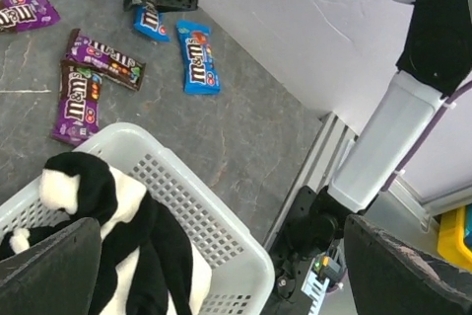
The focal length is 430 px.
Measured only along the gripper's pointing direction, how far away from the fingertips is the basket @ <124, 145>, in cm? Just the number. 25.1
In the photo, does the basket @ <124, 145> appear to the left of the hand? Yes.
